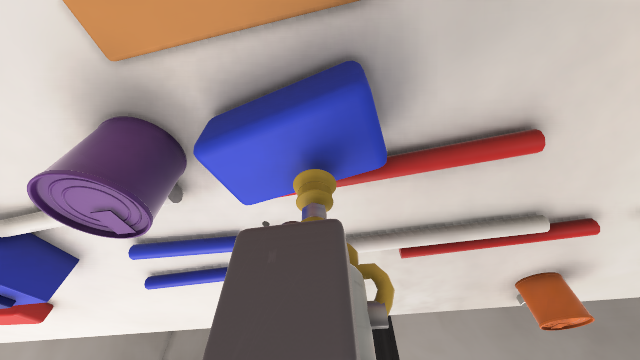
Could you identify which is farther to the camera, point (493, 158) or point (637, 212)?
point (637, 212)

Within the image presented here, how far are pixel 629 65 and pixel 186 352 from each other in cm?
319.7

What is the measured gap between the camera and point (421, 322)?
2157 mm

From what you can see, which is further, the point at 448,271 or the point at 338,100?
the point at 448,271

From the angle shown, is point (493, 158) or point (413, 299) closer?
point (493, 158)

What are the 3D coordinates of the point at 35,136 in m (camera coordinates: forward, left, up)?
(0.175, 0.211, 0.032)

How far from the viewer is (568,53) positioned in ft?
0.461

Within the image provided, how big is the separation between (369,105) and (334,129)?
2.1 centimetres

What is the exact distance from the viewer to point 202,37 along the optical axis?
0.126m

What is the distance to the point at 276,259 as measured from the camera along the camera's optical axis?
6.0cm

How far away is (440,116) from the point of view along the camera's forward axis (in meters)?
0.168

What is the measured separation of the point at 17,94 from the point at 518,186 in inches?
15.43

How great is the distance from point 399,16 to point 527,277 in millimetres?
425

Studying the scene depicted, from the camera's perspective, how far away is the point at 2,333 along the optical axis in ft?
1.725

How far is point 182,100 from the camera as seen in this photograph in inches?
6.20

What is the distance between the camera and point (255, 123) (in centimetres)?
12.7

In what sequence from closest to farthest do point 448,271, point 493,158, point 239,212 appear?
point 493,158 → point 239,212 → point 448,271

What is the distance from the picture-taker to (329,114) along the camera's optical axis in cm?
11.9

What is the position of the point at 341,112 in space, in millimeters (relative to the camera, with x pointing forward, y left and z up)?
(118, -11, 34)

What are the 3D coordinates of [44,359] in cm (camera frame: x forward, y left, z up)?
(149.7, 174.9, -114.0)

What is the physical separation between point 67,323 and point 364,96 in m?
0.734

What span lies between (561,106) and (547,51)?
0.048 meters

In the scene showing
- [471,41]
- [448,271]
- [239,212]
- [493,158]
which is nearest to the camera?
[471,41]
